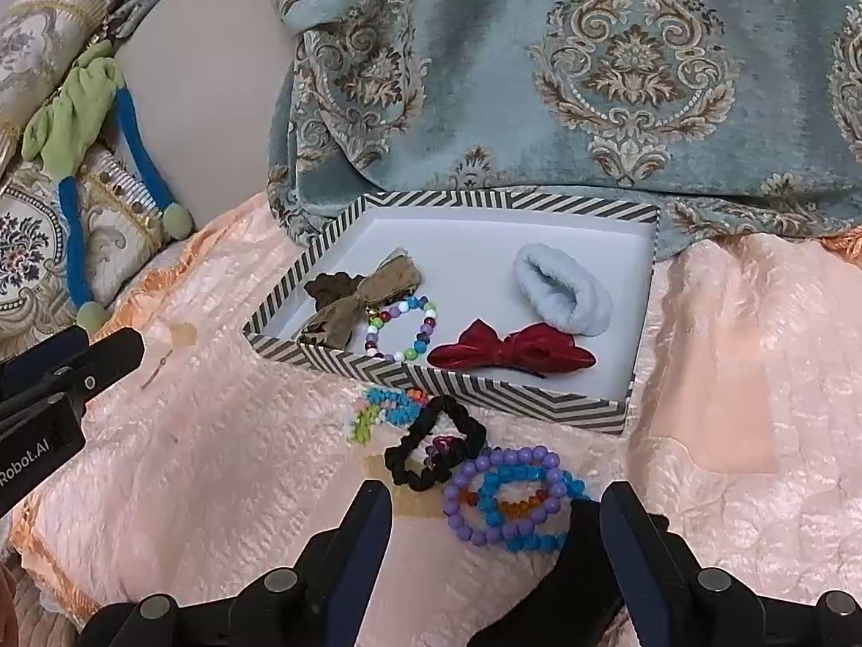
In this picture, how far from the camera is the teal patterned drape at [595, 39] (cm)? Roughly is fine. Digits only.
35
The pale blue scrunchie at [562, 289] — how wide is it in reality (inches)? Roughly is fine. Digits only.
2
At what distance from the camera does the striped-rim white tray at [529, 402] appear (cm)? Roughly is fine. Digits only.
28
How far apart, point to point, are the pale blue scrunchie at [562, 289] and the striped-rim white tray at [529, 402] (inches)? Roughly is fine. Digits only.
4
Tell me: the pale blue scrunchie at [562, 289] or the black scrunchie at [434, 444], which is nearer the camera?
black scrunchie
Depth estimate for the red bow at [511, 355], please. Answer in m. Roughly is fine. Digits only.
0.31
